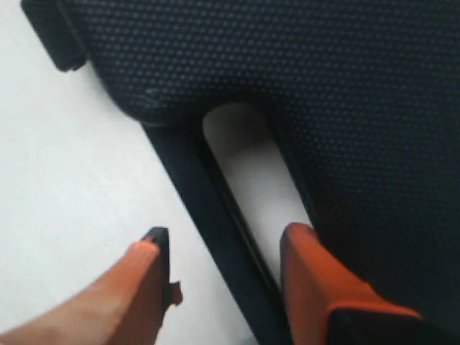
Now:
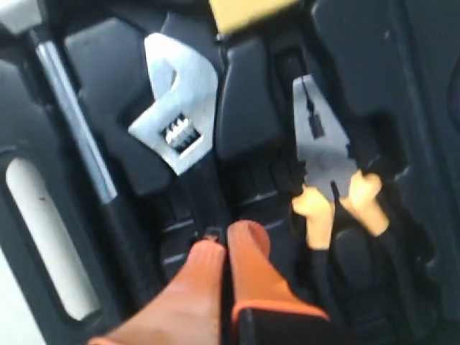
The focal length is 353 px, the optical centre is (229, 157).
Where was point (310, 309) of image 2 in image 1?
on the gripper
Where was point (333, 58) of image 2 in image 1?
out of view
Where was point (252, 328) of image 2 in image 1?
on the gripper
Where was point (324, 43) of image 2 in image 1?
out of view
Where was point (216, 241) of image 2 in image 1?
on the gripper
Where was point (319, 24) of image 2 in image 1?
out of view
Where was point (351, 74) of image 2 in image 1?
out of view
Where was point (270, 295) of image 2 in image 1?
on the gripper
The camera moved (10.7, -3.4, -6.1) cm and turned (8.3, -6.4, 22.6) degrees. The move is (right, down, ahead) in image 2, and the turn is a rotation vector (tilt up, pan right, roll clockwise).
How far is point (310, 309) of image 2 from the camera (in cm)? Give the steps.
In image 1: it moves with the camera, so can't triangulate
Depth by eye ≈ 7.1 cm
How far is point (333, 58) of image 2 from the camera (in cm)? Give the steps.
In image 1: out of view, so can't triangulate
Depth by eye ≈ 15.5 cm
